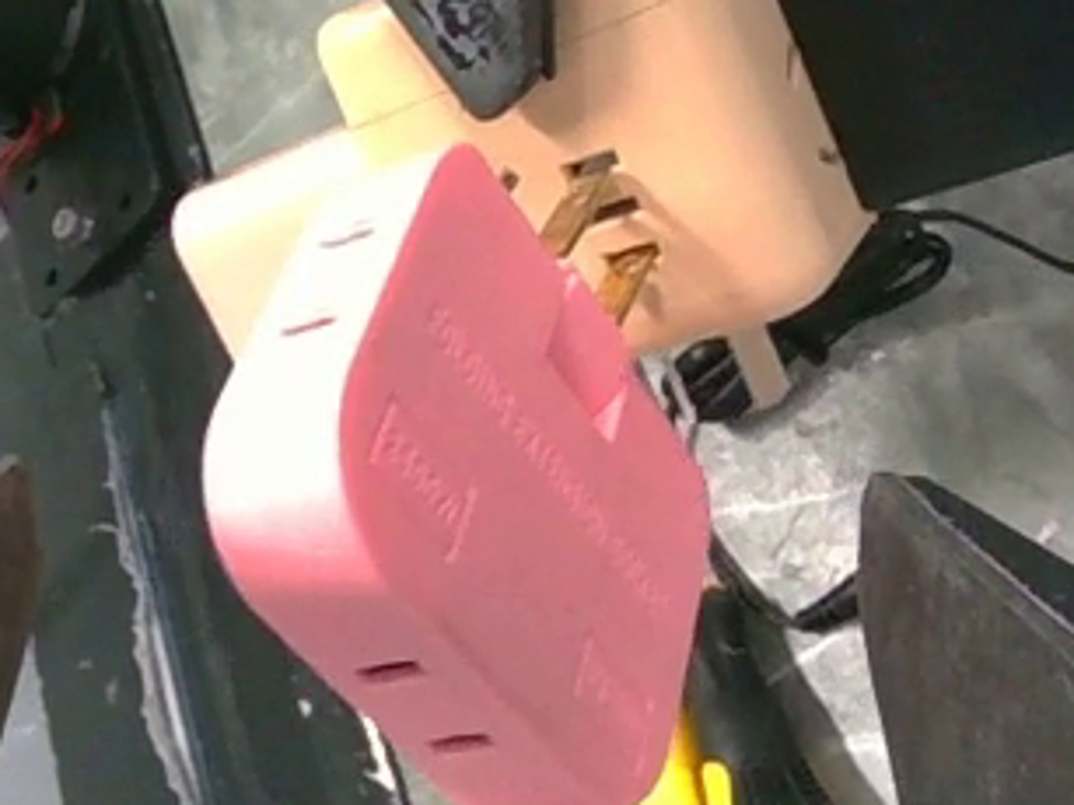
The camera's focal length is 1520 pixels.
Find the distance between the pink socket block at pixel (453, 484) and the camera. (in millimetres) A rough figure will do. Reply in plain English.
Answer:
Depth: 145 millimeters.
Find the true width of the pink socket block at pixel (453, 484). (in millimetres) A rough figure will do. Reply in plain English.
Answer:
Maybe 67 millimeters.
